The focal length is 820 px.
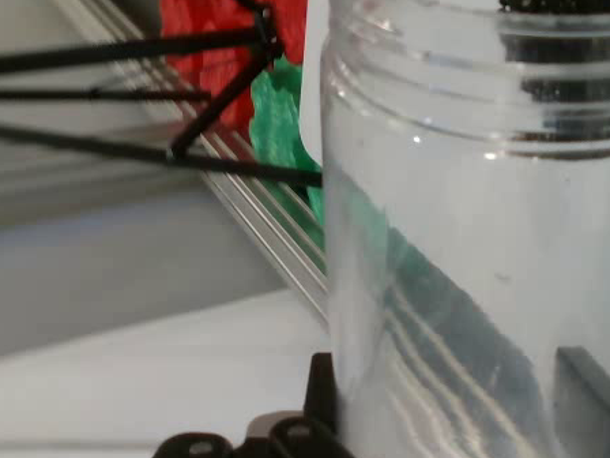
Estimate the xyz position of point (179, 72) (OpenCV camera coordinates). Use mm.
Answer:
(-186, -230, 1221)

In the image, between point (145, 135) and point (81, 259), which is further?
point (145, 135)

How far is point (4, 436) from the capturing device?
0.75 metres

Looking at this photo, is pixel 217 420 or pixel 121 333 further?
pixel 121 333

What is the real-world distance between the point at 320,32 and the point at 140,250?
1.307 feet

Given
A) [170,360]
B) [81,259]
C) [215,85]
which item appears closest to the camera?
[170,360]

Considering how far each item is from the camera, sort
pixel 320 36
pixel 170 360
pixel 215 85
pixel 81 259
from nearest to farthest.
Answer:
1. pixel 320 36
2. pixel 170 360
3. pixel 81 259
4. pixel 215 85

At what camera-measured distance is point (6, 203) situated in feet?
3.38

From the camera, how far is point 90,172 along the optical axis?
1.10 m

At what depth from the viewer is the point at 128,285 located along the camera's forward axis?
94.4cm

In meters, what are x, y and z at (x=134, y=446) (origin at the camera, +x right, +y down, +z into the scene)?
(-0.157, 0.199, 0.752)

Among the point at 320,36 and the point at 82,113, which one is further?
the point at 82,113

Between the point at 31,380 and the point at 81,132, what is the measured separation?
44.7cm

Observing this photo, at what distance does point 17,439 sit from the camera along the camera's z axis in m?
0.75

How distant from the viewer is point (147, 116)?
3.991 feet

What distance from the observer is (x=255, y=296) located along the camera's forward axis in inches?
37.23

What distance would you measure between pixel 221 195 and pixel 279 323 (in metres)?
0.24

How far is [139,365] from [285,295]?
195mm

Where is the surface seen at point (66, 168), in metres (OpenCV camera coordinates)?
(-0.316, -0.080, 1.093)

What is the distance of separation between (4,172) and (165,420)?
1.469 feet

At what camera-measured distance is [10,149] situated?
1.05m

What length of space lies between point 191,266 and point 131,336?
136 mm

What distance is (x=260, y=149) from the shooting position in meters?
1.03
